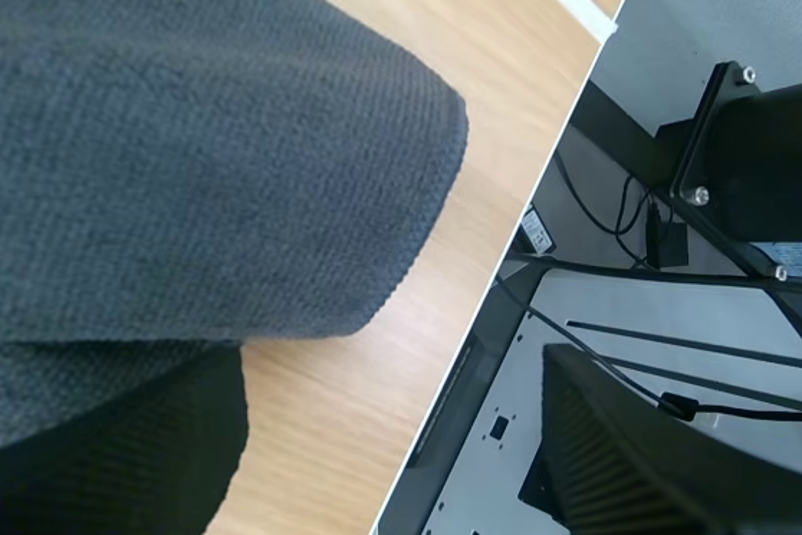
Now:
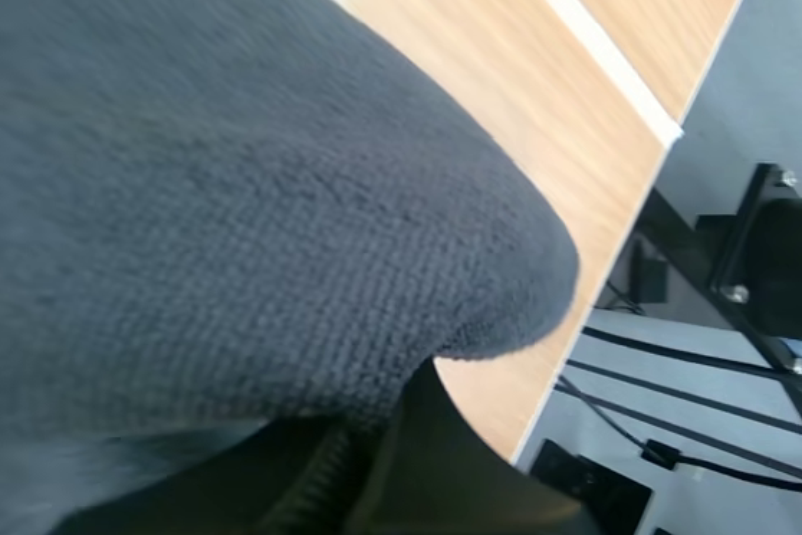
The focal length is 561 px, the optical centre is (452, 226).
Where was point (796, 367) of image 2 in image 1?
[777, 274]
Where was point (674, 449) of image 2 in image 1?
[692, 400]
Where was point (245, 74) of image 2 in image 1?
out of view
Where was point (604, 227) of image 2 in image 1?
[534, 127]
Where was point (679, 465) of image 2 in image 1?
[697, 415]
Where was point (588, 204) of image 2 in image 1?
[513, 103]
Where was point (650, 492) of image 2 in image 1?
hidden
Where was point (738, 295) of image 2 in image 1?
[698, 197]
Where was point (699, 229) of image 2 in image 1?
[659, 137]
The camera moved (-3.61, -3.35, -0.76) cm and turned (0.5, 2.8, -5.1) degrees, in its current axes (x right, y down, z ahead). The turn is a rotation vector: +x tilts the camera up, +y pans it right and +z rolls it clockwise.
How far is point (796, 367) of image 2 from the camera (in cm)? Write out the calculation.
Same point in image 1: (777, 274)
Lens distortion: small
Corrected for the turn = (777, 274) rotated by (-0.5, -2.8, 5.1) degrees = (736, 304)
Shift in y = 304 − 367 = -63 px
Pixels from centre = 304 − 226 = 78 px
Depth = (focal length × move down − pixels from centre × move ahead) / shift = (561 × (-3.35) − 78 × (-0.76)) / (-63) = (-1879.35 − (-59.28)) / (-63) = -1820.07 / (-63) = 28.9 cm
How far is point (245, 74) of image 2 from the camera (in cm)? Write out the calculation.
Same point in image 1: out of view, so can't triangulate
Depth by eye ≈ 13.9 cm
